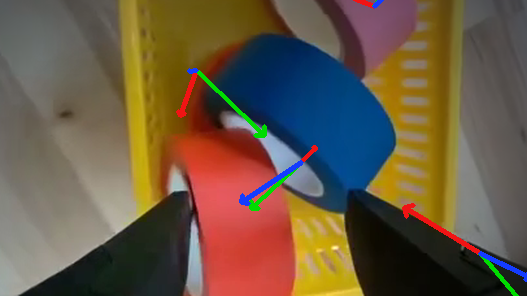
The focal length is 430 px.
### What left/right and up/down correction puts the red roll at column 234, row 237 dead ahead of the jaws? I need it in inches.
left: 0.5, down: 0.1

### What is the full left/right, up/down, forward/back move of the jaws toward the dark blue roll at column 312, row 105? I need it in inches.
right: 0.3, up: 1.0, forward: 0.5

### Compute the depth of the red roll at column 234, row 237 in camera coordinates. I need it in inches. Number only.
4.2

